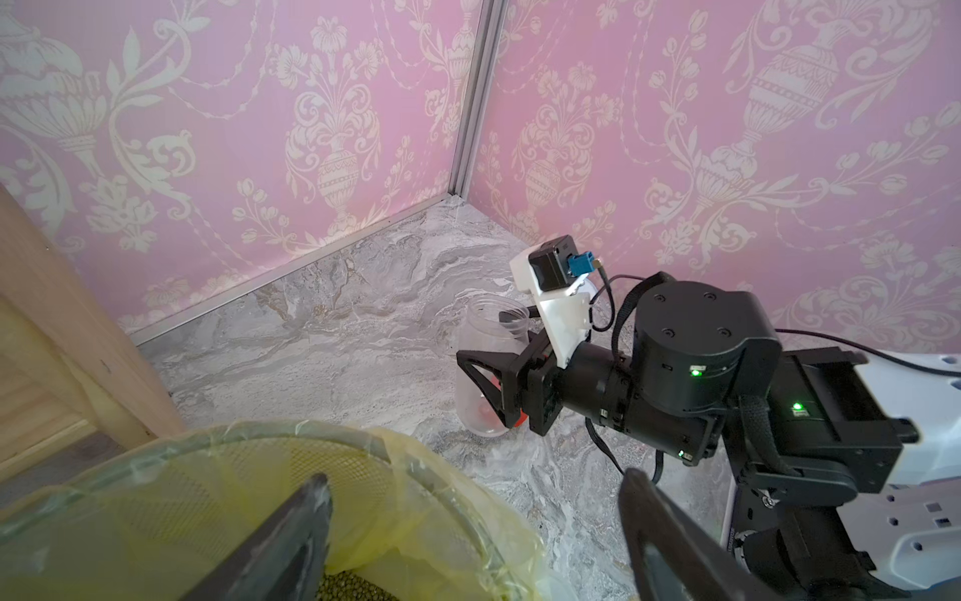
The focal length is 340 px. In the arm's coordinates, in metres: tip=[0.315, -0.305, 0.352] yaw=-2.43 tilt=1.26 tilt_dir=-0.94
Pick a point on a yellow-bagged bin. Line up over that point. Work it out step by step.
Yellow-bagged bin: at (128, 533)
Going straight down, the gripper lands at: (434, 551)
Gap right in the image ≈ -0.130 m
Gap up in the image ≈ 0.002 m
Image right, in the arm's axes = (cos(yaw), sin(yaw)) = (cos(-2.43), sin(-2.43)) = (-0.757, -0.653)
Image up, in the arm's axes = (-sin(yaw), cos(yaw)) = (0.653, -0.757)
Move = gap right × image right + gap up × image up = -0.130 × (-0.757, -0.653) + 0.002 × (0.653, -0.757) = (0.100, 0.083) m
Goal = tip + move = (0.315, -0.305) + (0.100, 0.083) = (0.415, -0.222) m
Length of the move = √(0.100² + 0.083²) = 0.130 m
Lined up already (within 0.02 m)? 0.130 ≥ 0.02, so no
